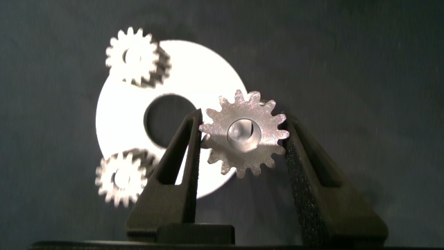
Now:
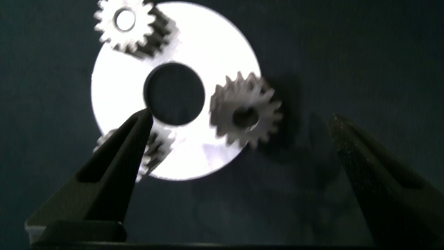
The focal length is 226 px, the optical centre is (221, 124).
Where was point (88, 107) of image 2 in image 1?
[91, 129]
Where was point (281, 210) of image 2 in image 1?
[266, 231]
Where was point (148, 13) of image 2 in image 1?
[153, 52]
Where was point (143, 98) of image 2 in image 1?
[143, 124]
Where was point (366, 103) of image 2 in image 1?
[342, 135]
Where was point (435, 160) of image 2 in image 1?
[403, 187]
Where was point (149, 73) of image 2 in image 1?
[150, 102]
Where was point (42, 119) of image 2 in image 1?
[45, 139]
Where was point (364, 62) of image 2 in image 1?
[340, 100]
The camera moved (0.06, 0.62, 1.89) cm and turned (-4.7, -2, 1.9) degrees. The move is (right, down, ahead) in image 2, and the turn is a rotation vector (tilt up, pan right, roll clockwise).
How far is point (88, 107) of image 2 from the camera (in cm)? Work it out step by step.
In image 1: (91, 129)
Lens distortion: small
With the camera's turn undone = (91, 129) rotated by (4.7, 2, -1.9) degrees = (101, 115)
Shift in x = 101 - 88 = 13 px
Pixels from centre = 101 - 221 = -120 px
Depth = (focal length × move right - pixels from centre × move ahead) / shift = (226 × 0.06 - (-120) × 1.89) / 13 = (13.56 - (-226.8)) / 13 = 240.36 / 13 = 18.5 cm
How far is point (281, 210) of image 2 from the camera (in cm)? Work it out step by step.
In image 1: (266, 231)
Lens distortion: small
With the camera's turn undone = (266, 231) rotated by (4.7, 2, -1.9) degrees = (276, 208)
Shift in x = 276 - 281 = -5 px, too small to triangulate
Depth by eye ≈ 18.9 cm
